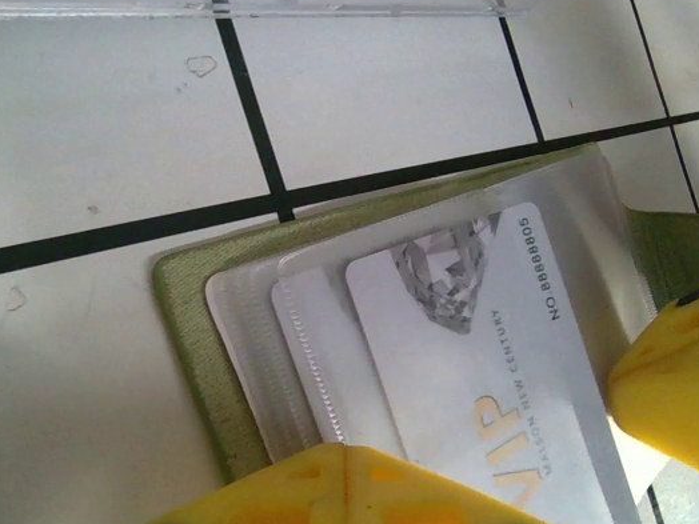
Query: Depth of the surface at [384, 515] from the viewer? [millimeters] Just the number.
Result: 69
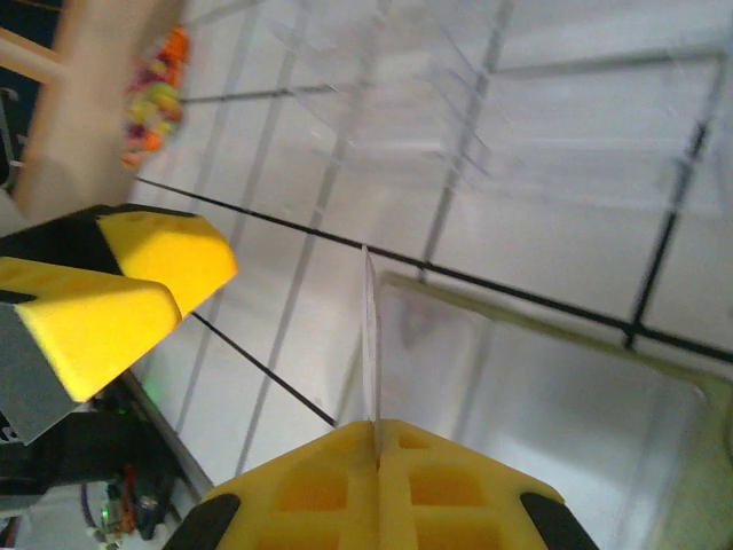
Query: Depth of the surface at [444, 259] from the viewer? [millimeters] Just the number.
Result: 222
